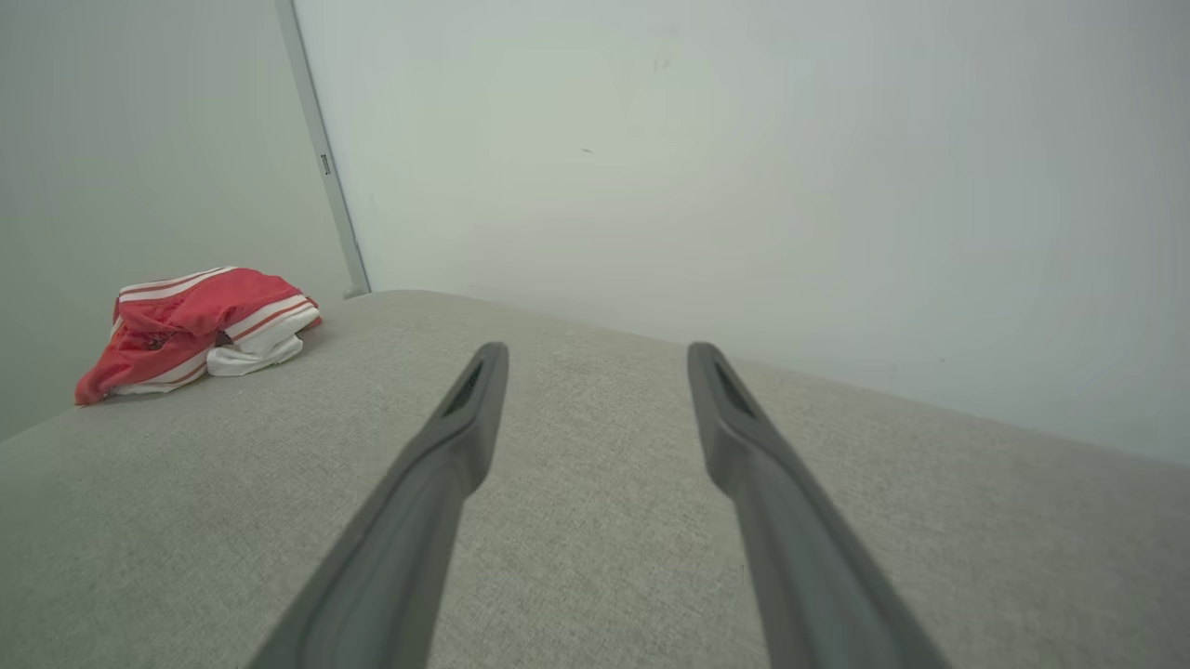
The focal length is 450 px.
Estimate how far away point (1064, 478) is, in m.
0.245
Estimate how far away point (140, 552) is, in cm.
23.2
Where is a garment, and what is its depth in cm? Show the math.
Location: (201, 326)
Opposite edges: (181, 277), (201, 376)
Size in the image = sqrt((201 - 181)^2 + (376 - 277)^2) = 101 px
Real size: about 9.2 cm
Depth = focal length * real size / size in the image = 450 * 9.2 / 101 = 41.0 cm
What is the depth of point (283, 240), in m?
0.859
